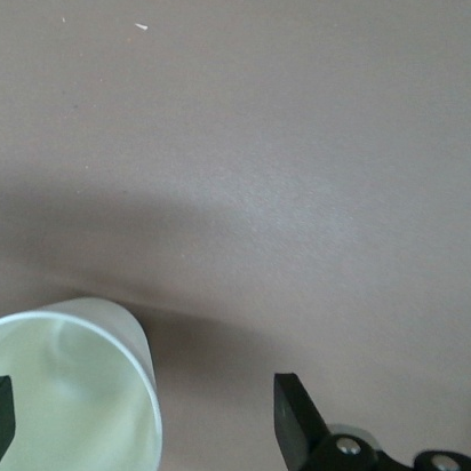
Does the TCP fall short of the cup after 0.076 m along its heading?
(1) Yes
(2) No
(2)

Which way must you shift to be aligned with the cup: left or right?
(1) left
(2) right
(1)

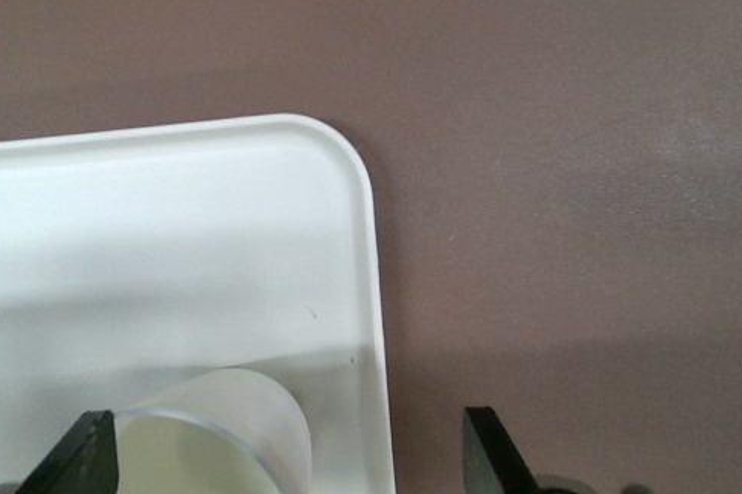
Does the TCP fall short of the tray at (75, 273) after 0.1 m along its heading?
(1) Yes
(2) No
(2)

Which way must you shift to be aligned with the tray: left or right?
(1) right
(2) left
(2)

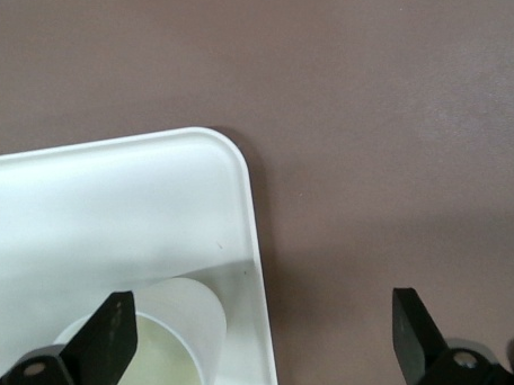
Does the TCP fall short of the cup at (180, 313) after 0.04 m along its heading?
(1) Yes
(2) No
(1)

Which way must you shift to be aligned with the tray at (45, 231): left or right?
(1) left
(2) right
(1)

